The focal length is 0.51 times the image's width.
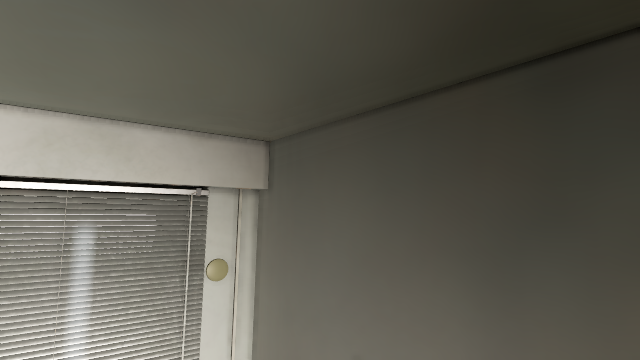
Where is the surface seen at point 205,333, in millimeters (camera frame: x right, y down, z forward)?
(-572, 767, 1664)

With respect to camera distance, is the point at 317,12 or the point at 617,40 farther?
the point at 617,40

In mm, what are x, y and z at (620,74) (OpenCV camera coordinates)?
(533, -187, 591)

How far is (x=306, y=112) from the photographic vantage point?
1185mm

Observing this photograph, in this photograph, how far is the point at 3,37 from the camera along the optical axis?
68.7 cm

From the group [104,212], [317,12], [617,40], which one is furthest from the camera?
[104,212]

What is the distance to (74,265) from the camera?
1330 millimetres

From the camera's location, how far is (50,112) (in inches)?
49.74

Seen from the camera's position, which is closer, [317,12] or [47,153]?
[317,12]

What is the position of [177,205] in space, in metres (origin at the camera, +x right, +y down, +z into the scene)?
(-0.669, 0.120, 1.565)

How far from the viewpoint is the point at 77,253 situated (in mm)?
1337

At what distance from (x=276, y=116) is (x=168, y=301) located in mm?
985

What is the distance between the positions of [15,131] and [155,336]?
3.244 ft

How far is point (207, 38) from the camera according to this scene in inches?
26.14

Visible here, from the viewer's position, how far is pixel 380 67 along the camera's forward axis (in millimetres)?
778

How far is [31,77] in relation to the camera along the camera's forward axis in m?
0.917

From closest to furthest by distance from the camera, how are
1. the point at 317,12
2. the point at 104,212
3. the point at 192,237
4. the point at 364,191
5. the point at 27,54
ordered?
the point at 317,12, the point at 27,54, the point at 364,191, the point at 104,212, the point at 192,237

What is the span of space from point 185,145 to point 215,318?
2.895 ft

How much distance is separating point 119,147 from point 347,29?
3.880ft

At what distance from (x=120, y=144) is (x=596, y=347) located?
5.272 feet

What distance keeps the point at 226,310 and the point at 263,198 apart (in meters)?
0.608

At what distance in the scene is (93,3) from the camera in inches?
21.87

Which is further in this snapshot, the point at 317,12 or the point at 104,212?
the point at 104,212
